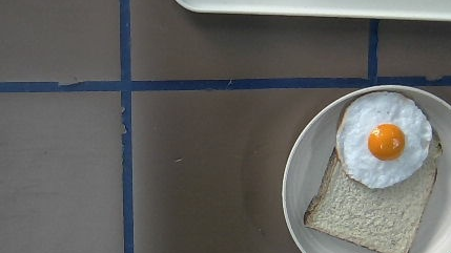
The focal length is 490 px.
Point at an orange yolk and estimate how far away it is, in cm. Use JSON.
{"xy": [386, 138], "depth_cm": 44.7}
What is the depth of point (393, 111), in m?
0.455
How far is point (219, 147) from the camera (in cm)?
47.9
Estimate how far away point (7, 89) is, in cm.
46.4
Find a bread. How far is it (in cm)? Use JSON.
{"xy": [376, 218], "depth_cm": 47.5}
